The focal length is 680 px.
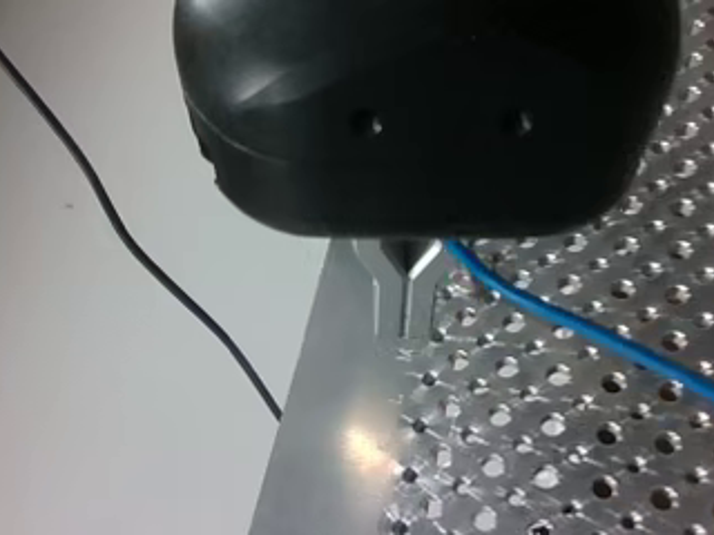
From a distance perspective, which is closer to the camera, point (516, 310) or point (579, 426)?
point (579, 426)

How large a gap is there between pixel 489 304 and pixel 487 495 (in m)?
0.08

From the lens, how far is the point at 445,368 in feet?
0.93

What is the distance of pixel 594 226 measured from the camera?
29.2 cm

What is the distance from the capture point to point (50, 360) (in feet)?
3.56

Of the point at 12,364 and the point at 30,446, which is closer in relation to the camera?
the point at 30,446

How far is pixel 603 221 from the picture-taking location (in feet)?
0.95

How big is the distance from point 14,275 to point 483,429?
1128mm

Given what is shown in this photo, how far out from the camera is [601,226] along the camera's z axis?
29.0cm

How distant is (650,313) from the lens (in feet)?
0.89

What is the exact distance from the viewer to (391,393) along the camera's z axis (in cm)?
28.4

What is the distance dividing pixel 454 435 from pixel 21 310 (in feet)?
3.50

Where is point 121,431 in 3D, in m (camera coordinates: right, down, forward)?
(-0.343, 0.239, 0.982)

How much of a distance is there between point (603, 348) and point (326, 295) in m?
0.12

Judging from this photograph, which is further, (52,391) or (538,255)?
(52,391)

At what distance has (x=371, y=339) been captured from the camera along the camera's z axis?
0.975 feet

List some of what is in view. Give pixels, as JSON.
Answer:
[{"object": "blue cable", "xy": [643, 360]}, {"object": "black wire", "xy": [143, 259]}]

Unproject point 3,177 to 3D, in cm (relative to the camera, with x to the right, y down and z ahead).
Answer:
(-67.6, -17.3, 130.5)
